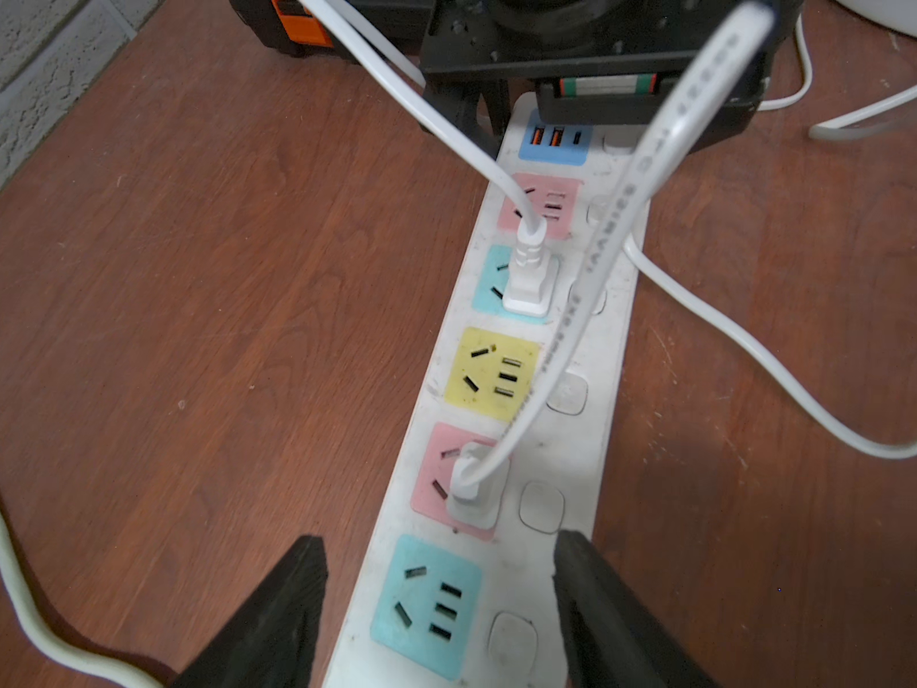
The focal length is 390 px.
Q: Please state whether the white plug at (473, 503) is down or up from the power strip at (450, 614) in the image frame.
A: Up.
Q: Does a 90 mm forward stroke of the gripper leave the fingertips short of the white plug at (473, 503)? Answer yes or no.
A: No.
